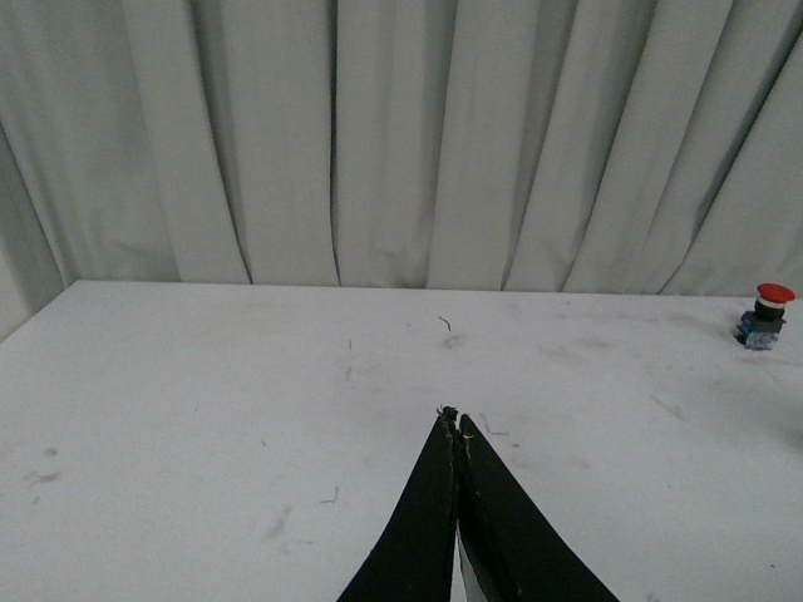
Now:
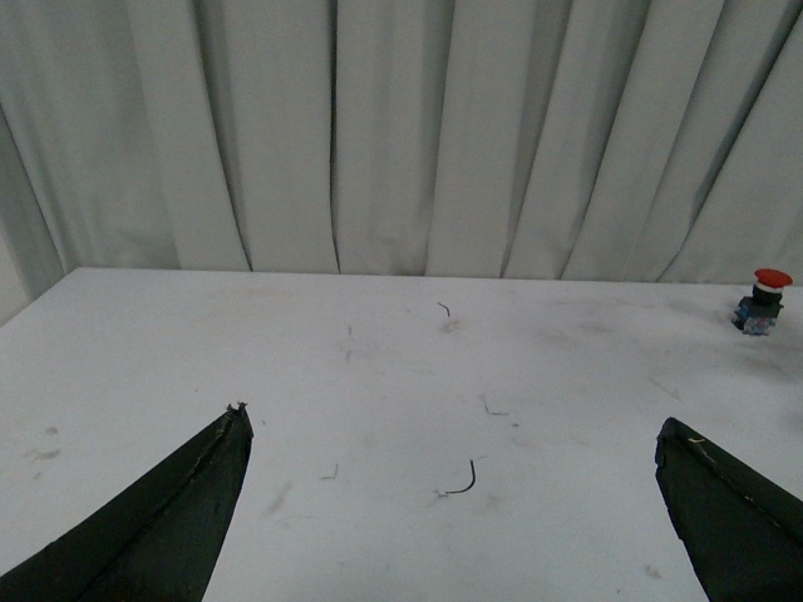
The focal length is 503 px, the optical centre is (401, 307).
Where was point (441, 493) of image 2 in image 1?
hidden
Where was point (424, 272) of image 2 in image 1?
[425, 285]
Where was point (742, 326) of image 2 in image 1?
[744, 341]
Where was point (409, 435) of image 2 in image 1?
[410, 456]
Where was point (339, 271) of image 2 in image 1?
[339, 284]
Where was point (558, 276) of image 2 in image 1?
[560, 289]
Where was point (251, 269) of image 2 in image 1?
[251, 282]
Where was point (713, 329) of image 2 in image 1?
[715, 343]
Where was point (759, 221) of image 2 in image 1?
[762, 234]
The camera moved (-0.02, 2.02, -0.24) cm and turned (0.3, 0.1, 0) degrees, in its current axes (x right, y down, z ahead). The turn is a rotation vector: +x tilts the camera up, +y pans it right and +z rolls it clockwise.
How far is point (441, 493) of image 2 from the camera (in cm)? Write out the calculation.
Same point in image 1: hidden, so can't triangulate
Depth: about 39.0 cm
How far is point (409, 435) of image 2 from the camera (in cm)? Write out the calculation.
Same point in image 1: (410, 456)
Lens distortion: small
Without the rotation = (410, 456) rotated by (-0.3, -0.1, 0) degrees = (409, 459)
Parallax in y = 459 - 435 = 24 px
Pixels from centre = 459 - 307 = 152 px
Depth = (focal length * move down - pixels from centre * move ahead) / parallax = (503 * 2.02 - 152 * (-0.24)) / 24 = (1016.06 - (-36.48)) / 24 = 1052.54 / 24 = 43.9 cm
